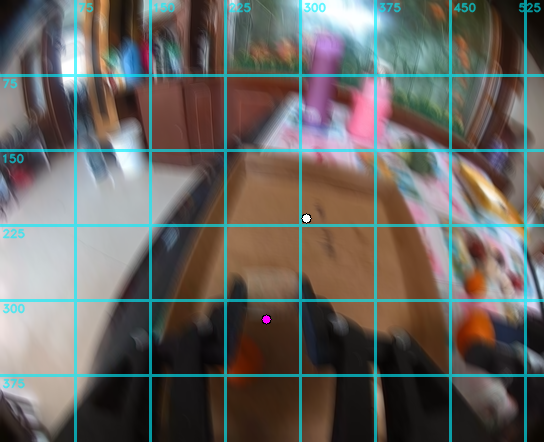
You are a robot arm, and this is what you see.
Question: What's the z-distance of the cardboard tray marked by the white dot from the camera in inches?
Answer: ~8.9 inches

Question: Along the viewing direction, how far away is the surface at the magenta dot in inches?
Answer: ~5.9 inches

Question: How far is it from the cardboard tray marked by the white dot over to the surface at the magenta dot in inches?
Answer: ~4.6 inches

